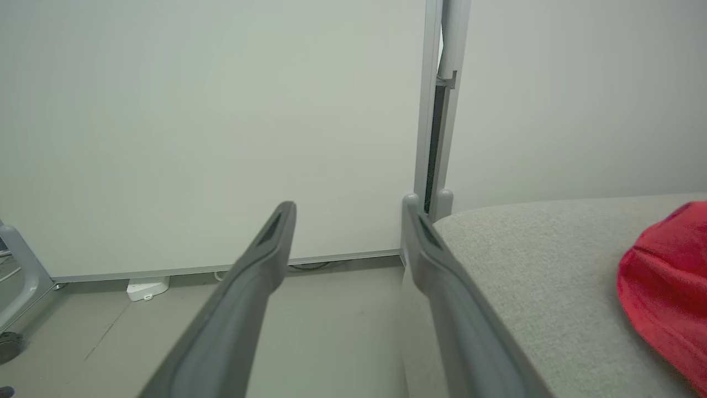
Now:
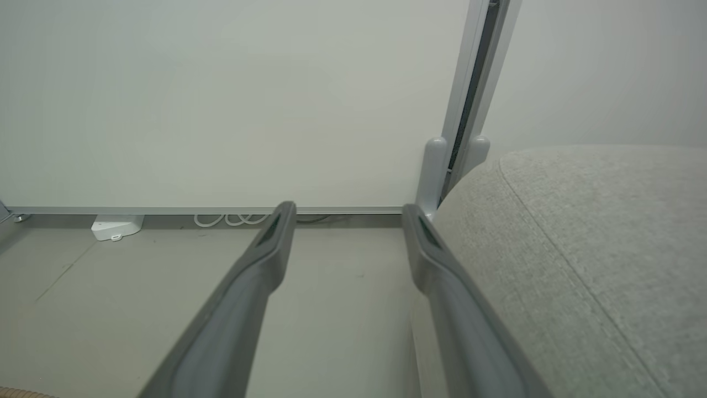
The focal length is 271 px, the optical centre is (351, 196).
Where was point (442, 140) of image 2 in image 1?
[415, 196]
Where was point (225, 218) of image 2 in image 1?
hidden
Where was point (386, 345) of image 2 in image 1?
[386, 370]
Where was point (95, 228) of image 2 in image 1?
[129, 290]
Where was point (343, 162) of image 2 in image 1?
[338, 219]
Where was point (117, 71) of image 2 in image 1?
[160, 167]
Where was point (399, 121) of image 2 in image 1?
[379, 185]
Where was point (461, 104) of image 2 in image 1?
[425, 168]
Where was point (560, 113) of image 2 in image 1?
[504, 166]
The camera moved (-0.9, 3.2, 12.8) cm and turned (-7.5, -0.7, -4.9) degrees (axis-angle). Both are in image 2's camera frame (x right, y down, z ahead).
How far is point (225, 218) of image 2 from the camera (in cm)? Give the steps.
In image 1: hidden, so can't triangulate
Estimated depth ≈ 65.5 cm
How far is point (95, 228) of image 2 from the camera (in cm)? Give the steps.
In image 1: (129, 290)
Lens distortion: too large to triangulate
Estimated depth ≈ 57.8 cm
